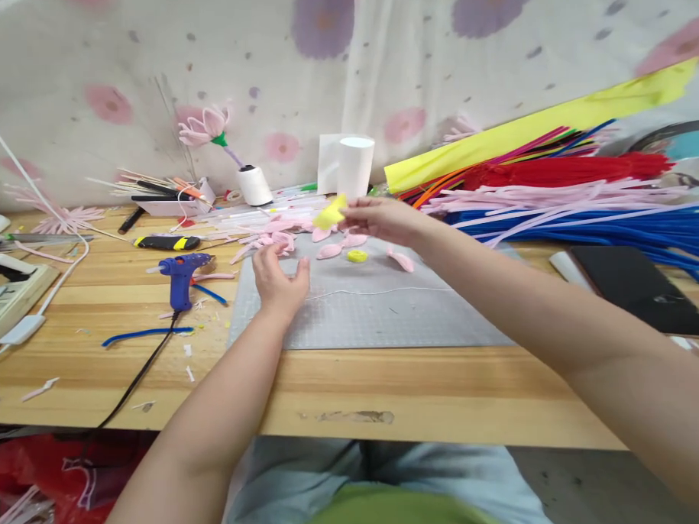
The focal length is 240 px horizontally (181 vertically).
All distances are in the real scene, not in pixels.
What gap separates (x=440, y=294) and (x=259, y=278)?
260mm

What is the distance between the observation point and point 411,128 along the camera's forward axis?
0.51 m

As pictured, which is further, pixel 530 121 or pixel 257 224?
pixel 530 121

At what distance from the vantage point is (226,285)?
36.7cm

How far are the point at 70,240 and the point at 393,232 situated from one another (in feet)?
2.25

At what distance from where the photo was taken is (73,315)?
0.30 m

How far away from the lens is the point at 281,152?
49.9cm

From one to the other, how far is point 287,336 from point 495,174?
45.6cm

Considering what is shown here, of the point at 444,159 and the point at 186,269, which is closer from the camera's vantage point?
the point at 186,269

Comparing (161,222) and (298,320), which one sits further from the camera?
(161,222)

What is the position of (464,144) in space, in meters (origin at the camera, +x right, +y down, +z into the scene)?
(0.204, -0.291, 0.529)

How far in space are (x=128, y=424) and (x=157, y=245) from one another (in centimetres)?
37.6

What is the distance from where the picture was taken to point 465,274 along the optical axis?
0.979 ft

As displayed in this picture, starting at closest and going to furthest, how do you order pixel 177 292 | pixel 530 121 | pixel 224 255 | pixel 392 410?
pixel 392 410, pixel 177 292, pixel 224 255, pixel 530 121

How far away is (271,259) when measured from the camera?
30.0cm

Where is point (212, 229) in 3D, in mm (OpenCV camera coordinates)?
(-287, -93, 464)

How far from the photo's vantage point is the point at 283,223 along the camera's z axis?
450 mm

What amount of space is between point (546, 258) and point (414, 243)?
26.3cm

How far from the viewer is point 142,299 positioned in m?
0.34

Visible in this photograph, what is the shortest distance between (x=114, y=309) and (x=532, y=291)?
552mm

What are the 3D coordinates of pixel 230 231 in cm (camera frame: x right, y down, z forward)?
(-24.3, -8.3, 45.8)

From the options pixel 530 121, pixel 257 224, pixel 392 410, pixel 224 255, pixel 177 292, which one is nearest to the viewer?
pixel 392 410

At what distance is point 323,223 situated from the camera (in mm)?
328
